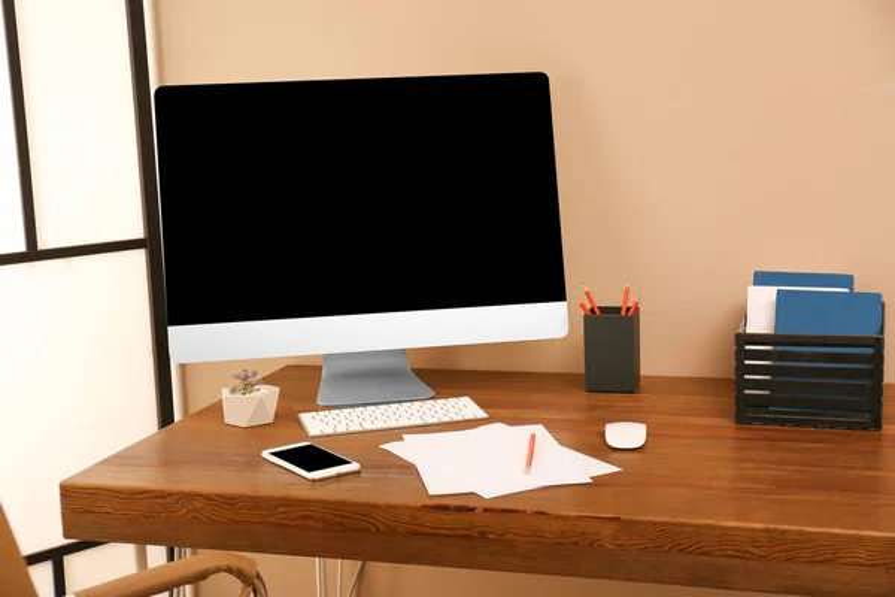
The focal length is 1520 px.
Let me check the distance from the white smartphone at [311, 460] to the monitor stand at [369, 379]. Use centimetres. 38.7
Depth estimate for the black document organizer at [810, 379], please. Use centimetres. 222.4
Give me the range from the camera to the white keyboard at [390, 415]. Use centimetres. 228.9
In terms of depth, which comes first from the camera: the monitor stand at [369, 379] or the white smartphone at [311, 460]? white smartphone
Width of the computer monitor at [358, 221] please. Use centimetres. 62.5
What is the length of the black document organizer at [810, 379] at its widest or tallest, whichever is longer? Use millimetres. 214
